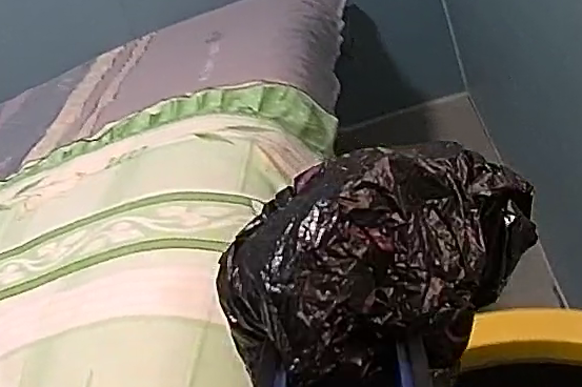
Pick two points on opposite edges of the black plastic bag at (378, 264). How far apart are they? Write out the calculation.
Physical size ~ 3.6 cm
Opposite edges: (359, 149), (392, 341)
Size in the image = sqrt((392 - 359)**2 + (341 - 149)**2) = 195 px
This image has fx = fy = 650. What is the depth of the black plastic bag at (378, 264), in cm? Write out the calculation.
Distance = focal length * physical size / size in the image = 650 * 3.6 / 195 = 12.0 cm
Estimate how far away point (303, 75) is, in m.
1.13
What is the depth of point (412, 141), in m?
1.74
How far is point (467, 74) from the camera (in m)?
1.77
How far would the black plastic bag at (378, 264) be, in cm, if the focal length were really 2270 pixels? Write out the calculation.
Distance = focal length * physical size / size in the image = 2270 * 3.6 / 195 = 41.9 cm
